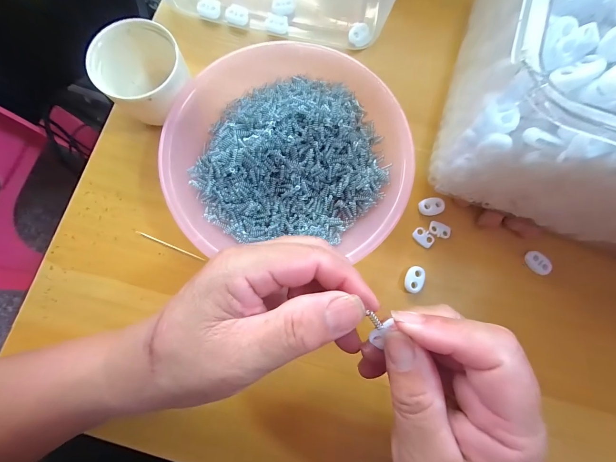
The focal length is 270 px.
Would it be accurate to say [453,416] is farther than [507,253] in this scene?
No

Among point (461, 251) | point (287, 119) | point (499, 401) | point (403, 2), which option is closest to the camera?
point (499, 401)

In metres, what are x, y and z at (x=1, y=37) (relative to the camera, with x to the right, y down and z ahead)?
(-0.519, -0.328, 0.460)

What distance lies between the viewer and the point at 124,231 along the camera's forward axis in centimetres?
23.2

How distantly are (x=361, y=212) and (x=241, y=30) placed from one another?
0.220 meters

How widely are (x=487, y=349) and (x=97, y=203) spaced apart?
28.9 centimetres

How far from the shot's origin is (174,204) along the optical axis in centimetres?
19.9

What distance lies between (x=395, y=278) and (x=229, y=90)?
0.703 feet

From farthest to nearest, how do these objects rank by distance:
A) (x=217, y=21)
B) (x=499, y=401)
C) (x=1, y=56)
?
(x=1, y=56), (x=217, y=21), (x=499, y=401)

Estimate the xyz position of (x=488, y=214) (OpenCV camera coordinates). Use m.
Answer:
(0.154, -0.015, 0.232)

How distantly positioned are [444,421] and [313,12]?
346 millimetres

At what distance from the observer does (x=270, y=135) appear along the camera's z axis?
208mm

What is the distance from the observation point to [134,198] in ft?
0.781

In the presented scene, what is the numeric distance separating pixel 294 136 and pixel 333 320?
0.148 meters

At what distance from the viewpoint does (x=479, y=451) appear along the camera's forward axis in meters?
0.110

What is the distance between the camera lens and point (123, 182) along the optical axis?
23.7cm

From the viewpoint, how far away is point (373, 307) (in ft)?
0.432

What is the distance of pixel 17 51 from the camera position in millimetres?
484

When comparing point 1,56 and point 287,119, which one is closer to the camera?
point 287,119

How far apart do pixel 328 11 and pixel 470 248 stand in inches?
10.67

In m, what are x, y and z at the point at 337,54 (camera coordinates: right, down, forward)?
(0.025, -0.146, 0.225)

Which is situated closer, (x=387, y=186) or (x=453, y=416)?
(x=453, y=416)

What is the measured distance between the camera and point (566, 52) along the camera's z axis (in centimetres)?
13.0
